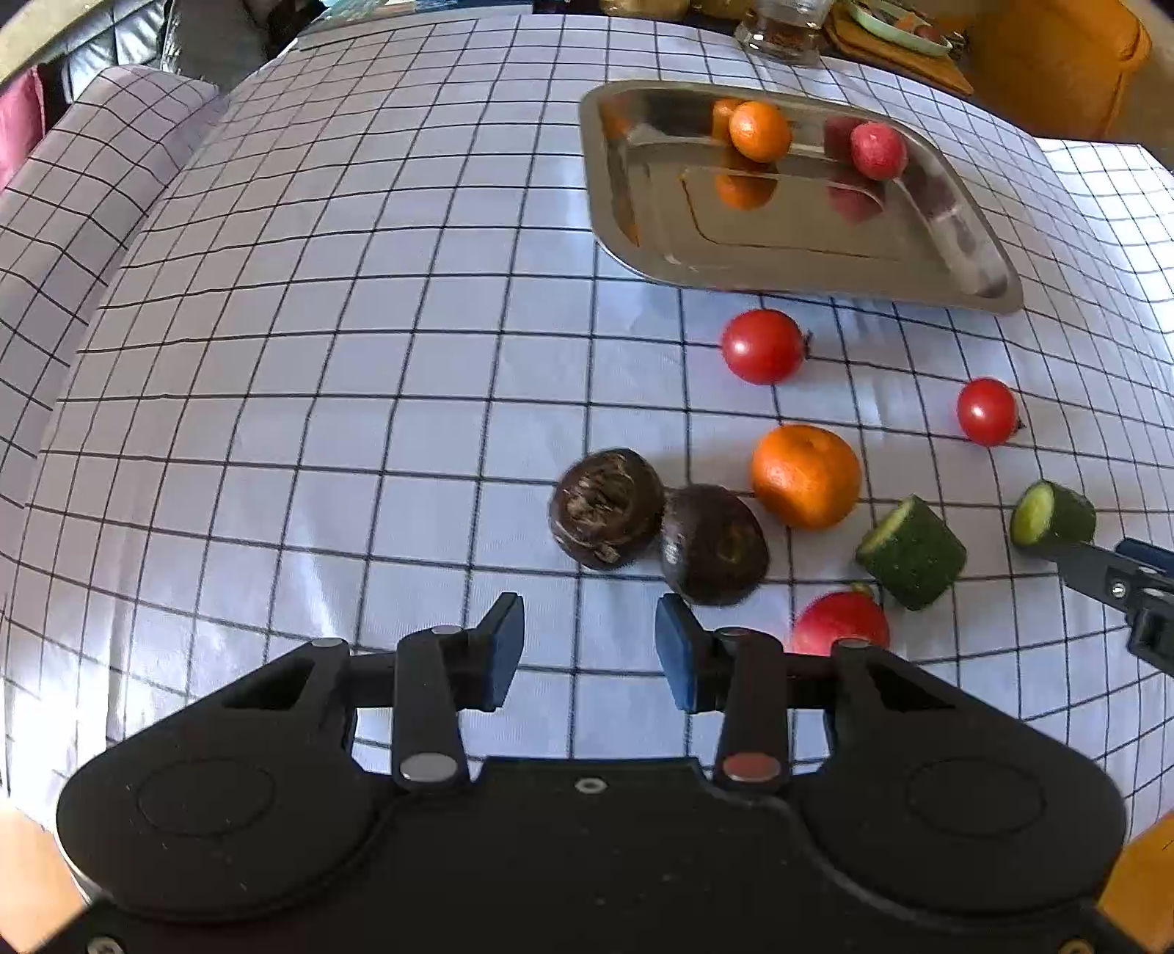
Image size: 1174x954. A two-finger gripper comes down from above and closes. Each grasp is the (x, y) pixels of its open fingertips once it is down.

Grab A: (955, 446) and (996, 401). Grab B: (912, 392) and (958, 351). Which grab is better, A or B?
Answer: A

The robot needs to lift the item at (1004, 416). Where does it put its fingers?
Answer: [[936, 368], [1016, 475]]

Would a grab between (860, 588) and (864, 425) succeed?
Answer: No

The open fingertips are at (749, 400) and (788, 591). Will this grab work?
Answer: Yes

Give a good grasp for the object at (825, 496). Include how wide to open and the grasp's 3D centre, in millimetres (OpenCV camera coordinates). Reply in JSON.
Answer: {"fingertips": [[792, 406], [795, 584]], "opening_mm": 76, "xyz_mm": [80, 4, 208]}

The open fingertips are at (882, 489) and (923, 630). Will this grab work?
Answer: Yes

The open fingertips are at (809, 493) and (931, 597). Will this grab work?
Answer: No

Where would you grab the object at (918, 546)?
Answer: [[848, 517], [940, 607]]

